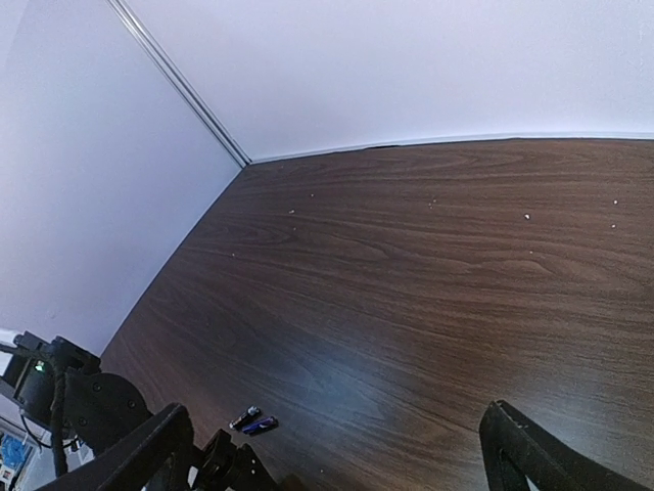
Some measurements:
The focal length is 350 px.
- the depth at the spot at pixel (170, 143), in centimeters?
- 86 cm
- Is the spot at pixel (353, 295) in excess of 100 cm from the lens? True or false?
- false
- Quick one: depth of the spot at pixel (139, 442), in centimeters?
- 7 cm
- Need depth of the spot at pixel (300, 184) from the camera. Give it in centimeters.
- 70 cm
